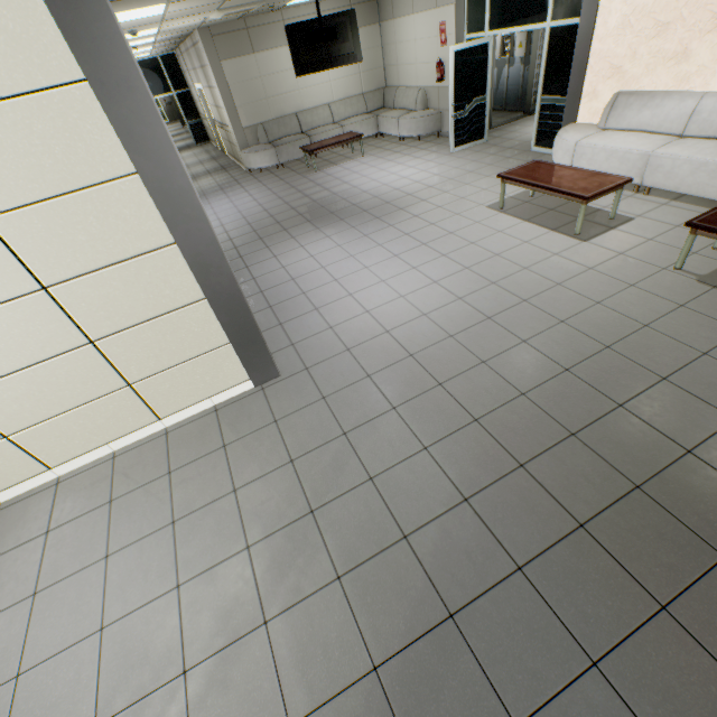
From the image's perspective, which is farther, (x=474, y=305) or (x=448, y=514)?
(x=474, y=305)

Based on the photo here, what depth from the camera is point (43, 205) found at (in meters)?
2.28

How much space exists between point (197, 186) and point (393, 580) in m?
11.9

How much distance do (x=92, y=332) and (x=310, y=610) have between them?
2585 mm

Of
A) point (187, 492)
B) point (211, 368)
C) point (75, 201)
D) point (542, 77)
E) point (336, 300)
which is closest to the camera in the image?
point (75, 201)

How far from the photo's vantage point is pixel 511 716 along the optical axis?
1730mm

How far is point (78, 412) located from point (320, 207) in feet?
19.4

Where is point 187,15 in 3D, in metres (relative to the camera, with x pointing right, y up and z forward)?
(-3.05, 6.12, 6.39)

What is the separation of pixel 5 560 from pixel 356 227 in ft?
19.6

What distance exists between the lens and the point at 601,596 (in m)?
2.00

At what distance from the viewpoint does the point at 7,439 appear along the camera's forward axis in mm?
2984

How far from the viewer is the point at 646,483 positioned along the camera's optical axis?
2.39 m

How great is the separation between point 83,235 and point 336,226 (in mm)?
4653

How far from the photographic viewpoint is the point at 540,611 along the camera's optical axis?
200cm

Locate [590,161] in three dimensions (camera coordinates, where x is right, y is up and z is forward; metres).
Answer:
(3.75, 3.17, 5.78)

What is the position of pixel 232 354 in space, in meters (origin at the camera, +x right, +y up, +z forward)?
(-1.22, 0.04, 3.47)

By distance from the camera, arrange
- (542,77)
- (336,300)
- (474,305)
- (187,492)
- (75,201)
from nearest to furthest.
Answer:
1. (75,201)
2. (187,492)
3. (474,305)
4. (336,300)
5. (542,77)

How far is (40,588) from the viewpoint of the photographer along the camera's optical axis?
2.60 metres

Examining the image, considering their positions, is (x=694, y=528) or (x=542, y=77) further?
(x=542, y=77)

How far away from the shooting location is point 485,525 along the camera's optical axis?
7.80ft

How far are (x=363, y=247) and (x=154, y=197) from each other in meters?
3.67

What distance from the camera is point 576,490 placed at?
2443 millimetres

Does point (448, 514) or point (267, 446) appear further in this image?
point (267, 446)
